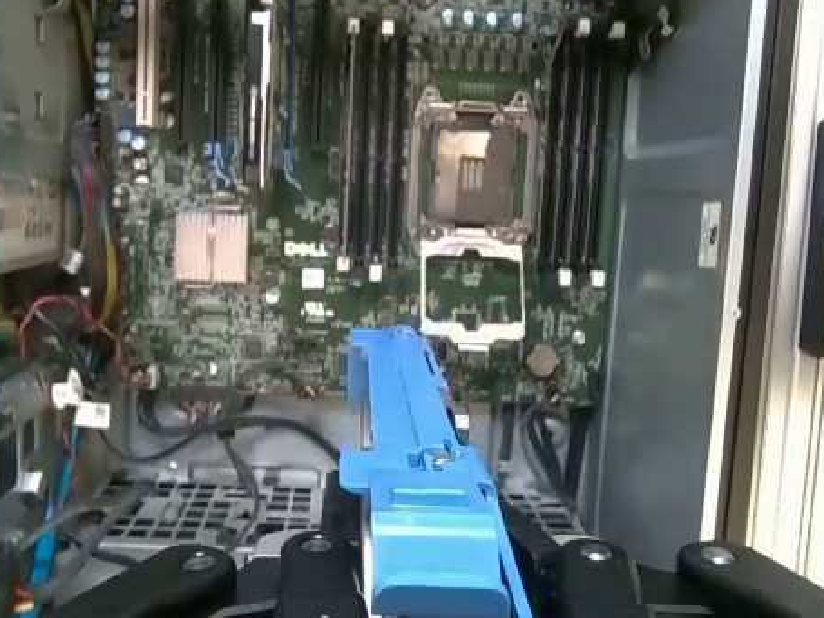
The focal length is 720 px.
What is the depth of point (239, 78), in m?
0.441
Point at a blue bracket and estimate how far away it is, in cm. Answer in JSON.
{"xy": [444, 555], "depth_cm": 11.3}
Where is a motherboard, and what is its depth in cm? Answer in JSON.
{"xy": [355, 115], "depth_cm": 44.3}
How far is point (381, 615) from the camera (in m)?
0.105
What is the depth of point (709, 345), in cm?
33.5
